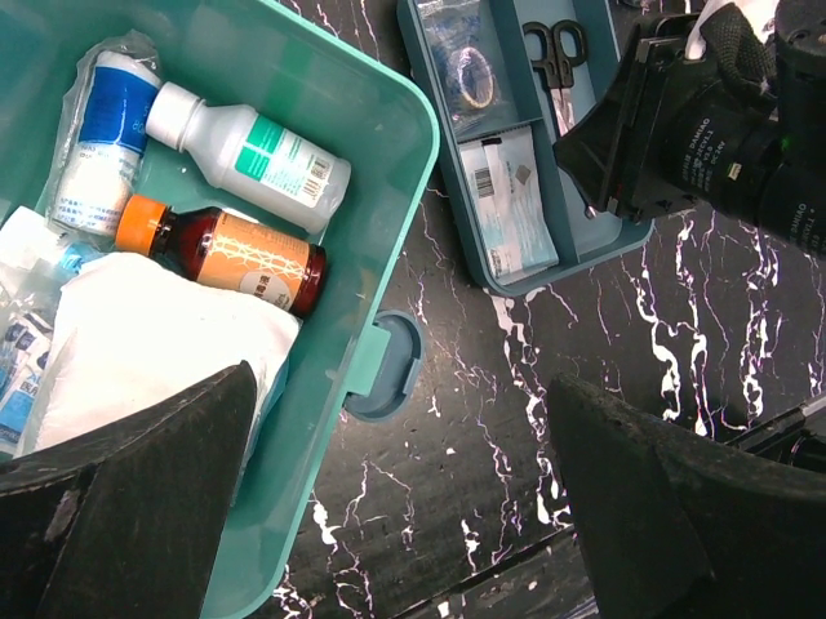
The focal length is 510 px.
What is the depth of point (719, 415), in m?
0.457
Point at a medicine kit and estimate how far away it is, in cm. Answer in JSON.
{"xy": [509, 71], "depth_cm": 35.2}
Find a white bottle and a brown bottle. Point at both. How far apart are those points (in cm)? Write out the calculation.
White bottle: at (245, 154), depth ≈ 24.7 cm
Brown bottle: at (220, 250), depth ≈ 24.3 cm
Gap in the image plane ≈ 4.9 cm
Depth gap = 24.7 - 24.3 = 0.4 cm
Total distance = sqrt(gap in the image plane^2 + depth gap^2) = sqrt(4.9^2 + 0.4^2) = 4.9 cm
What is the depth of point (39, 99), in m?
0.220
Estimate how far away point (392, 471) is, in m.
0.336
